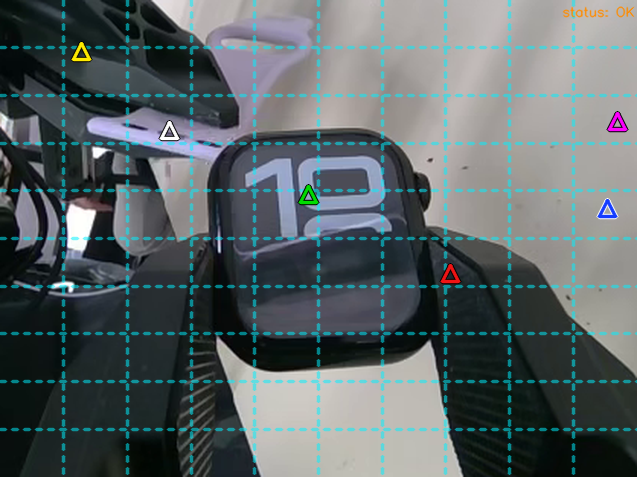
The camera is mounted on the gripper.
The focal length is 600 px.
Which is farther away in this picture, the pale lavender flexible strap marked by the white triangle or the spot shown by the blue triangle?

The spot shown by the blue triangle is the farther one.

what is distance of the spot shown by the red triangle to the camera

The camera is 87 millimeters from the spot shown by the red triangle.

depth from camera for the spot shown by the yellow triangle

The depth is 111 millimeters.

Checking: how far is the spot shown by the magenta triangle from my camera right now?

Approximately 131 millimeters.

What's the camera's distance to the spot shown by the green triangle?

Its depth is about 99 millimeters.

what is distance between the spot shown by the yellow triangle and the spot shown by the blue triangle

They're about 112 millimeters apart.

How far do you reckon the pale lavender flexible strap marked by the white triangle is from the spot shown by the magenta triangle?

Just about 93 millimeters.

